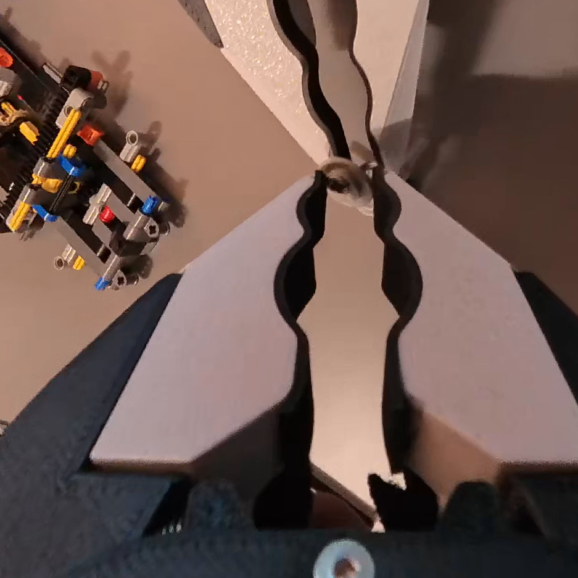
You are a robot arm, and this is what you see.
How far away from the viewer does the spot at pixel (525, 453) sit?
around 6.4 centimetres

Camera-wise, the spot at pixel (118, 308) or the spot at pixel (398, 520), which is closer?
the spot at pixel (398, 520)

From where this photo was taken, how far away is the spot at pixel (285, 99)?
around 15.2 centimetres

Need depth of the spot at pixel (296, 245) from the camera.
around 10.2 centimetres

Distance between the spot at pixel (525, 453) and the spot at pixel (296, 245) please
around 5.7 centimetres

Tell me the distance from the camera to the spot at pixel (448, 80).
around 18.8 centimetres

Taking depth into account, what's the distance between the spot at pixel (285, 99) and the spot at pixel (398, 520)?
around 16.9 centimetres

What distance is the spot at pixel (184, 261) from the camera at?
around 25.2 centimetres

